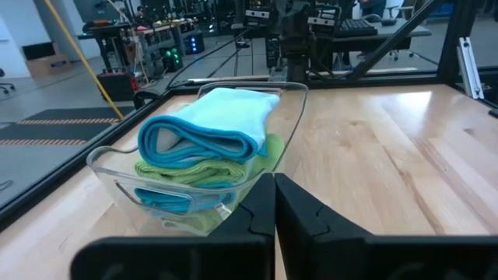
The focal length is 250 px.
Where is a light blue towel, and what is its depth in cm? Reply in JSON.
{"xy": [215, 129], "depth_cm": 19.7}
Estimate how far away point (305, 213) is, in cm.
6.9
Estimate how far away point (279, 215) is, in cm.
8.8
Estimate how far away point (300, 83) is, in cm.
67.5
